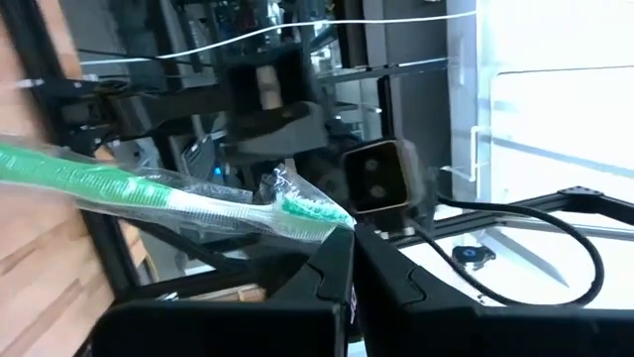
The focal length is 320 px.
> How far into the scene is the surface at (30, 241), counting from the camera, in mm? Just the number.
445
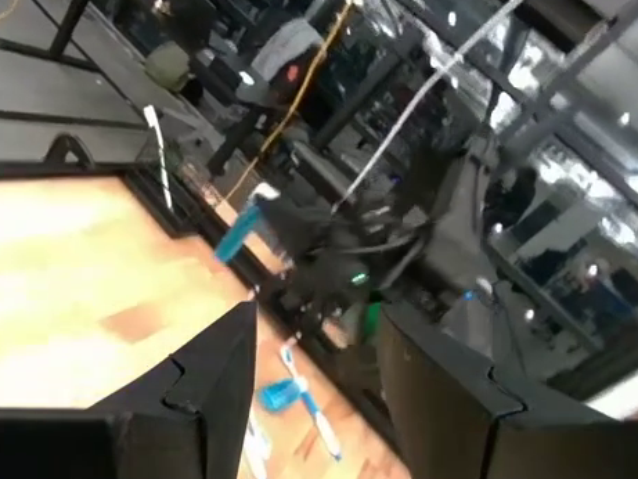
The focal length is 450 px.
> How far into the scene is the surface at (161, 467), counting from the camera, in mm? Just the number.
42
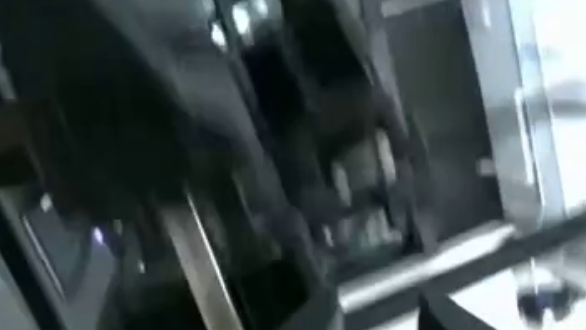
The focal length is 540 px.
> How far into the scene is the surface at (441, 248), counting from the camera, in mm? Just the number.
3754
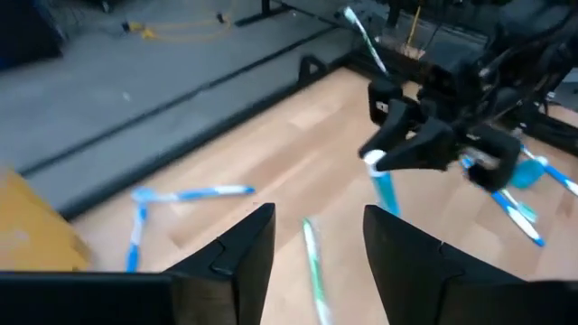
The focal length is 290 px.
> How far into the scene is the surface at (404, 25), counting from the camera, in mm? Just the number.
3004
